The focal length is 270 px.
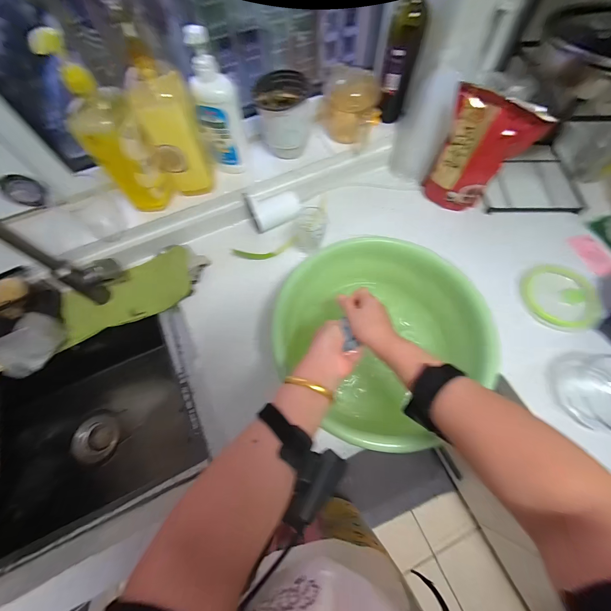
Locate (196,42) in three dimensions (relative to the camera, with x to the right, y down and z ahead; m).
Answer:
(-0.176, -0.425, 0.443)

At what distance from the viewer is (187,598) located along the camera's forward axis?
180mm

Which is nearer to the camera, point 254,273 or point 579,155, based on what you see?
point 254,273

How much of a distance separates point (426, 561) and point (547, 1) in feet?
5.439

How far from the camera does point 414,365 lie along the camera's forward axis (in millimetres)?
306

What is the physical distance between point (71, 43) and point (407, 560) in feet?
5.932

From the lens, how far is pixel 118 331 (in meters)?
0.718

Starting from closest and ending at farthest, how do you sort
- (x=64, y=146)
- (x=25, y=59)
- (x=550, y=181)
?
(x=25, y=59), (x=64, y=146), (x=550, y=181)

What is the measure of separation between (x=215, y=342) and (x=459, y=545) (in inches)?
48.92

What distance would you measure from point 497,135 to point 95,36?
82.7 cm

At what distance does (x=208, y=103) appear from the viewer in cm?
52.1

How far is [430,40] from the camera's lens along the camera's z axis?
22.09 inches

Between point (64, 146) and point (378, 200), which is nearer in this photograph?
point (64, 146)

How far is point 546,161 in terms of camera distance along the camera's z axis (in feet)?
2.375

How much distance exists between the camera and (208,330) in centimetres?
56.8

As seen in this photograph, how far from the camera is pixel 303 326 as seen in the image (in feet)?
1.709

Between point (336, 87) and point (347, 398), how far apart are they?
66.0 cm

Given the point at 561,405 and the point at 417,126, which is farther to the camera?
the point at 417,126

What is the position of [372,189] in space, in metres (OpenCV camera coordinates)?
(0.195, -0.337, 0.799)

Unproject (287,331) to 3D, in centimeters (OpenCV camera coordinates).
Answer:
(-3.0, 4.5, 47.5)

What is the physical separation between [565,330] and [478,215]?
323 millimetres

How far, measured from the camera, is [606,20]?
0.515m

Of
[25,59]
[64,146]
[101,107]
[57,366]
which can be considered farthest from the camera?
[57,366]
